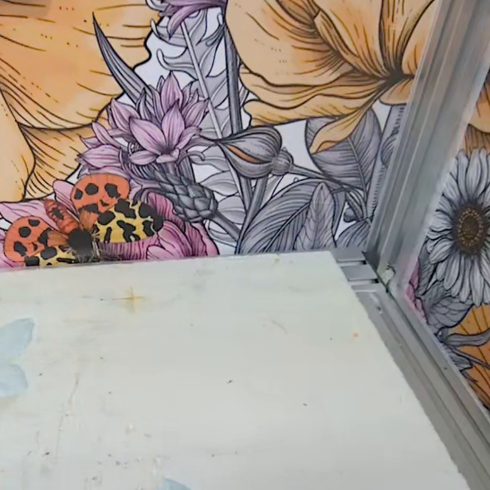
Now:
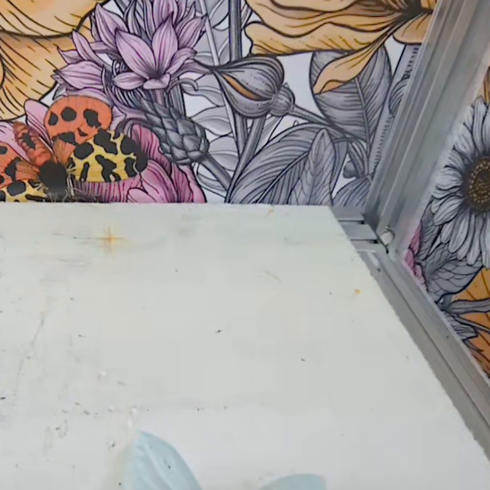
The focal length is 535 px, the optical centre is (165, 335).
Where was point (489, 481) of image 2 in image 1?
out of view
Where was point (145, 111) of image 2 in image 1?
[158, 181]
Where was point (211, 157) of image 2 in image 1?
[220, 214]
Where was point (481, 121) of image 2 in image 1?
[464, 172]
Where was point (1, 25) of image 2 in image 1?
[30, 123]
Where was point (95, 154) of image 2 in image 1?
[116, 219]
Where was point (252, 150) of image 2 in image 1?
[258, 205]
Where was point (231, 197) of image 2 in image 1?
[241, 246]
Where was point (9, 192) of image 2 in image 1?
[42, 257]
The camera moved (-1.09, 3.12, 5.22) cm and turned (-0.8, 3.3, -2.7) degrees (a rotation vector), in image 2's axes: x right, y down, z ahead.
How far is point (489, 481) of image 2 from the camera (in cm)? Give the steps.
In image 1: out of view, so can't triangulate
Estimated depth ≈ 29.0 cm
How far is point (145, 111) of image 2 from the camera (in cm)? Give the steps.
In image 1: (158, 181)
Lens distortion: small, but non-square pixels can throw off triangulation
Estimated depth ≈ 43.9 cm
